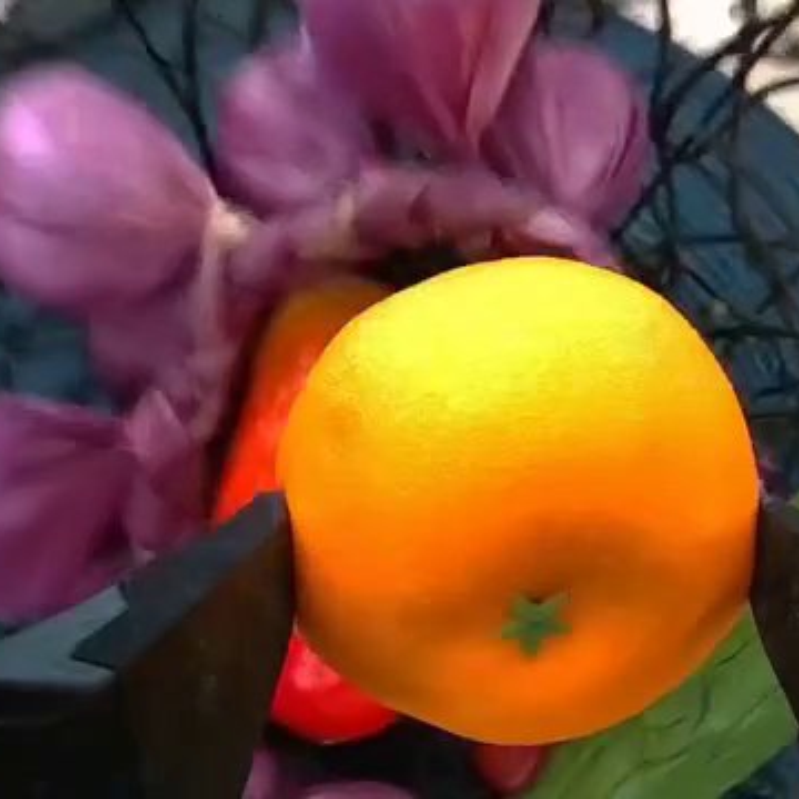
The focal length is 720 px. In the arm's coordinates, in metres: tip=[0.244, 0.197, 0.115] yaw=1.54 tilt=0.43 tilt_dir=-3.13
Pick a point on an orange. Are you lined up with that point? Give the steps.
Orange: pixel (518, 469)
Going straight down, the gripper lands at: (537, 530)
Gap right in the image ≈ -0.003 m
Gap up in the image ≈ 0.009 m
Image right, in the arm's axes = (cos(yaw), sin(yaw)) = (cos(1.54), sin(1.54)) = (0.031, 1.000)
Image up, in the arm's axes = (-sin(yaw), cos(yaw)) = (-1.000, 0.031)
Move = gap right × image right + gap up × image up = -0.003 × (0.031, 1.000) + 0.009 × (-1.000, 0.031) = (-0.009, -0.003) m
Goal = tip + move = (0.244, 0.197) + (-0.009, -0.003) = (0.235, 0.194) m
Distance to move = √((-0.009)² + (-0.003)²) = 0.009 m
Lined up (within 0.02 m)? 0.009 < 0.02, so yes
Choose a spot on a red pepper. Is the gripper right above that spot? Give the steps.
Red pepper: pixel (325, 711)
Going straight down, the gripper lands at: (537, 530)
Gap right in the image ≈ -0.044 m
Gap up in the image ≈ -0.045 m
Image right, in the arm's axes = (cos(yaw), sin(yaw)) = (cos(1.54), sin(1.54)) = (0.031, 1.000)
Image up, in the arm's axes = (-sin(yaw), cos(yaw)) = (-1.000, 0.031)
Move = gap right × image right + gap up × image up = -0.044 × (0.031, 1.000) + (-0.045) × (-1.000, 0.031) = (0.044, -0.045) m
Goal = tip + move = (0.244, 0.197) + (0.044, -0.045) = (0.288, 0.152) m
Distance to move = √(0.044² + (-0.045)²) = 0.063 m
Lined up (within 0.02 m)? 0.063 ≥ 0.02, so no
